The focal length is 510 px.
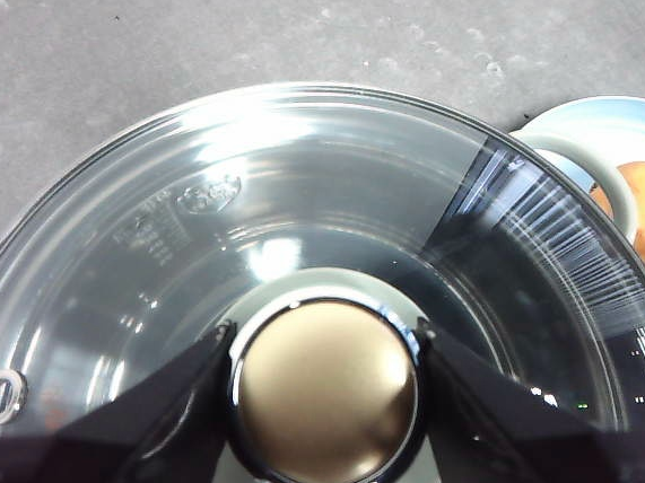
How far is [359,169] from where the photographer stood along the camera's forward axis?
19.7 centimetres

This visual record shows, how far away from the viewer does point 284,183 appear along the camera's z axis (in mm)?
203

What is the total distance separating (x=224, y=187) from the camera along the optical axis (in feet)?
0.664

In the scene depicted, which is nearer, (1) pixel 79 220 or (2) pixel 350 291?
(2) pixel 350 291

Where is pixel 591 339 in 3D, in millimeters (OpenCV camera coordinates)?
(91, 33, 174)

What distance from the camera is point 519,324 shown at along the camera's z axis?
0.186 metres

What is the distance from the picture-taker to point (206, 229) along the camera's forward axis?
0.676ft

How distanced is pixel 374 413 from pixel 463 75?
1.078ft

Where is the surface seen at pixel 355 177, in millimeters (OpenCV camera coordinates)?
(13, -25, 199)

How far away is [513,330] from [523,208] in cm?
4.4

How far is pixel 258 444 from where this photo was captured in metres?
0.103

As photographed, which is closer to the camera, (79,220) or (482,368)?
(482,368)

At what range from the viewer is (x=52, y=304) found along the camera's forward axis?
0.186 m

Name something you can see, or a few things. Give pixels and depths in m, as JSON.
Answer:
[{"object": "round pale knob", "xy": [324, 395], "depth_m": 0.103}]

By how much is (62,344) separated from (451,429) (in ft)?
0.489

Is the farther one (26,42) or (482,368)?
(26,42)

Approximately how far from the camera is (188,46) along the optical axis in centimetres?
37.9

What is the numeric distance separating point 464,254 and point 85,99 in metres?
0.296
